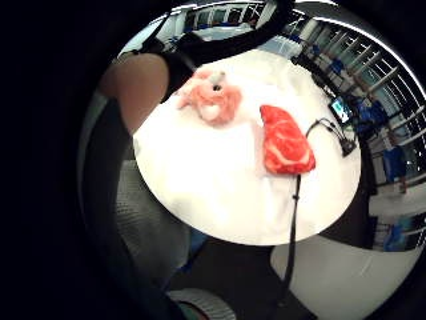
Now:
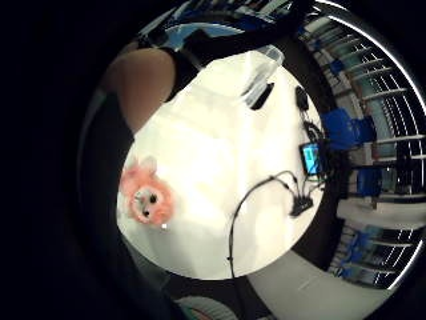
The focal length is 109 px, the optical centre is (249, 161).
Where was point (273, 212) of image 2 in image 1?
[329, 146]
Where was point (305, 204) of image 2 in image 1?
[350, 145]
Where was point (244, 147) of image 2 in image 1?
[292, 95]
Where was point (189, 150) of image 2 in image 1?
[255, 88]
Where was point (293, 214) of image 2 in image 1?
[344, 154]
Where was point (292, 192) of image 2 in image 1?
[336, 135]
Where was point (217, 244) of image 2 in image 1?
hidden
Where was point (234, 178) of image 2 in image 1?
[292, 110]
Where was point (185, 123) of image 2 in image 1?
[248, 77]
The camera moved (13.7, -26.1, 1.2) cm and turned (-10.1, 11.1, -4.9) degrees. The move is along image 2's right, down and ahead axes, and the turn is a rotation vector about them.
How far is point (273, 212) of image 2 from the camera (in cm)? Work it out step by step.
Same point in image 1: (329, 146)
Lens distortion: too large to triangulate
Depth: about 33.5 cm
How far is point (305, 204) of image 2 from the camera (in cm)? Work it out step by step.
Same point in image 1: (350, 145)
Lens distortion: too large to triangulate
Depth: about 35.6 cm
